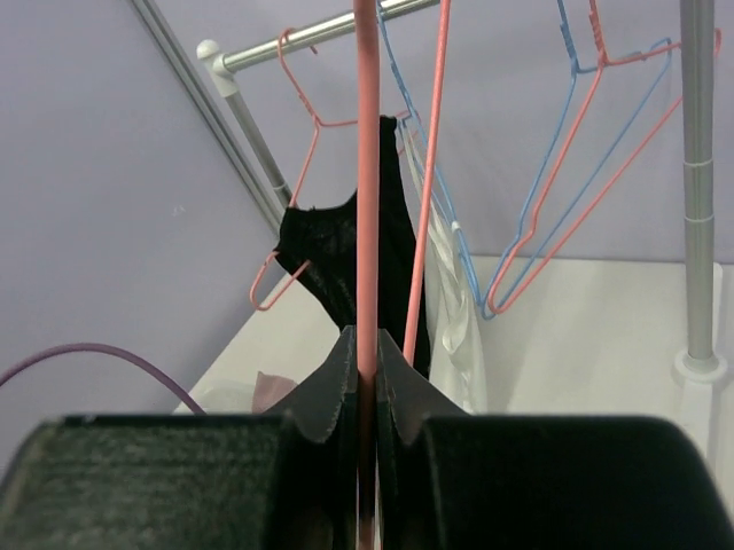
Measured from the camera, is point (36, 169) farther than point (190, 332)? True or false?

false

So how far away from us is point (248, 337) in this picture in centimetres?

98.2 cm

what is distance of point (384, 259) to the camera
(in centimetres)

62.0 cm

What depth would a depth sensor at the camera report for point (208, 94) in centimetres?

92.4 cm

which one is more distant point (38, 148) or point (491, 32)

point (38, 148)

